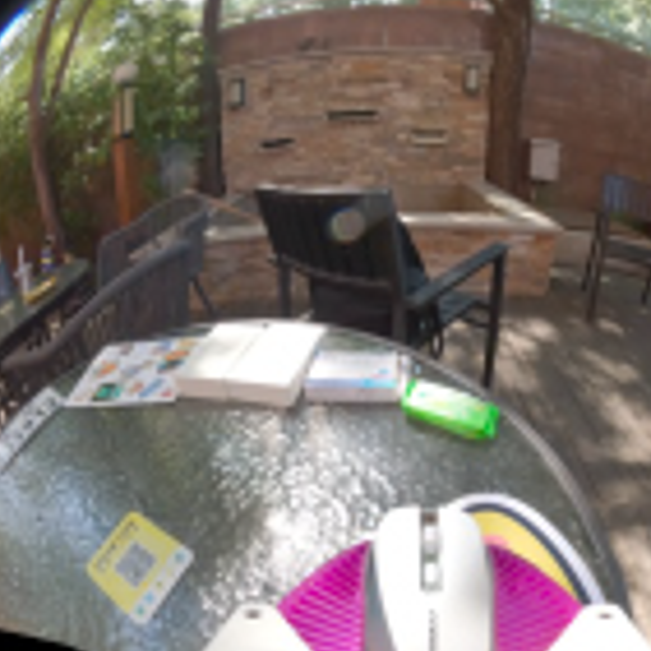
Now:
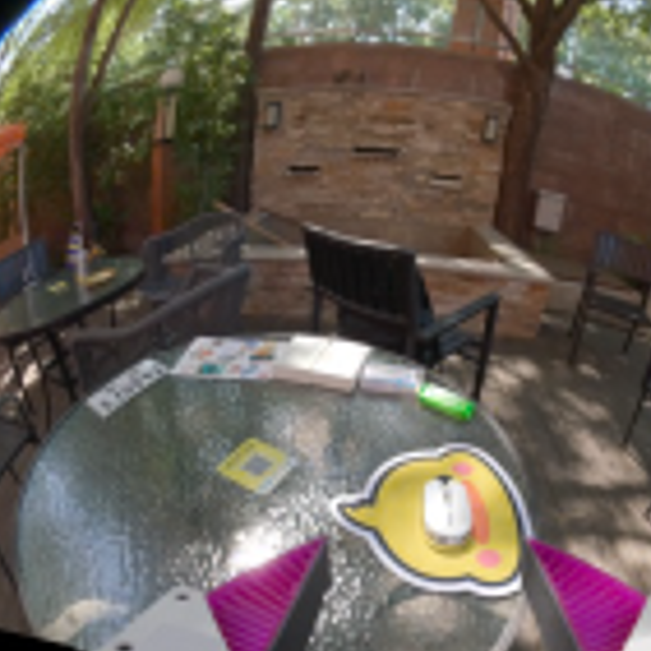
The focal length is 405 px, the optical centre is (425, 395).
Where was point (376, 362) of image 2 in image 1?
[331, 352]
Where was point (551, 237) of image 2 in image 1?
[548, 187]
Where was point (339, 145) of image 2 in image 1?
[311, 113]
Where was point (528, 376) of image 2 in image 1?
[544, 337]
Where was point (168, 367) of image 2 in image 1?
[64, 395]
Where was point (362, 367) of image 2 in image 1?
[308, 362]
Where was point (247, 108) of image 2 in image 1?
[209, 90]
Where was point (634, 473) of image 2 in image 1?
out of view
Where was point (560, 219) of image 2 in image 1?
[557, 167]
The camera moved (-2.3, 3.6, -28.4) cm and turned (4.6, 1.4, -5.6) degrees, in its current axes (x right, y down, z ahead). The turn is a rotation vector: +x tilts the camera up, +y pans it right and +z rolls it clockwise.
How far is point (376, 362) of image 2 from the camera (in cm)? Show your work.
In image 1: (331, 352)
Lens distortion: small
Without the rotation = (331, 352) rotated by (-4.6, -1.4, 5.6) degrees = (324, 375)
Parallax in x = 324 - 376 = -52 px
Pixels from centre = 324 - 425 = -101 px
Depth = (focal length * move right - pixels from centre * move ahead) / parallax = (405 * (-2.3) - (-101) * (-28.4)) / (-52) = (-931.5 - 2868.4) / (-52) = -3799.9 / (-52) = 73.1 cm
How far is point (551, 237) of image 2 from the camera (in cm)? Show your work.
In image 1: (548, 187)
Lens distortion: too large to triangulate
Depth by eye: about 440.5 cm
